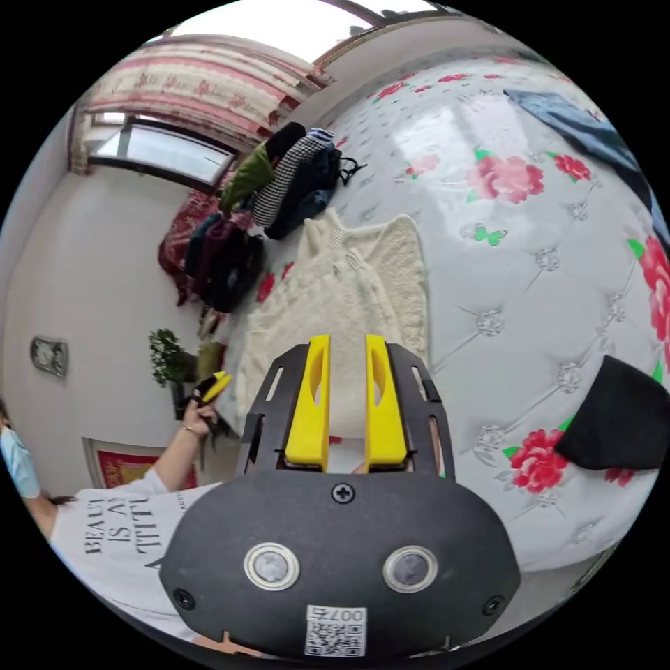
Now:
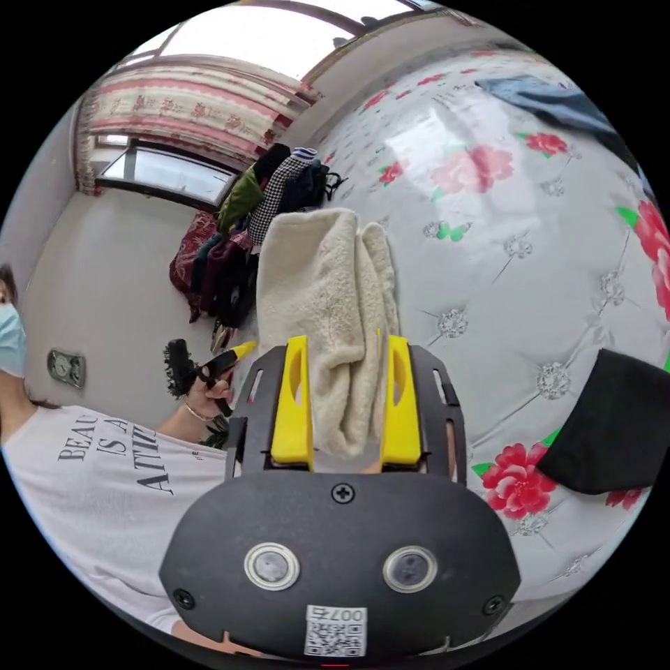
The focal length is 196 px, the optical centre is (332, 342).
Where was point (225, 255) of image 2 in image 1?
[225, 235]
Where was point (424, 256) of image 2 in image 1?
[461, 255]
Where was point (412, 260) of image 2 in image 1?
[449, 258]
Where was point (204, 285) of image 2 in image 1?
[200, 266]
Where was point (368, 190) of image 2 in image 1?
[394, 180]
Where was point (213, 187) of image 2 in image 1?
[206, 167]
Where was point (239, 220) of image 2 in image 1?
[244, 199]
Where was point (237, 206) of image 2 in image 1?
[244, 184]
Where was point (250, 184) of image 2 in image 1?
[261, 161]
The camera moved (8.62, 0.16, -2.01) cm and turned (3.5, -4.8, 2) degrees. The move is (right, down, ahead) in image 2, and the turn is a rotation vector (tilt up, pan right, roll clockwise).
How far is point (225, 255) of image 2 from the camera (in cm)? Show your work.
Same point in image 1: (225, 235)
Lens distortion: too large to triangulate
Depth by eye ≈ 86.8 cm
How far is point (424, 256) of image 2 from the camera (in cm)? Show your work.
Same point in image 1: (461, 255)
Lens distortion: too large to triangulate
Depth by eye ≈ 28.3 cm
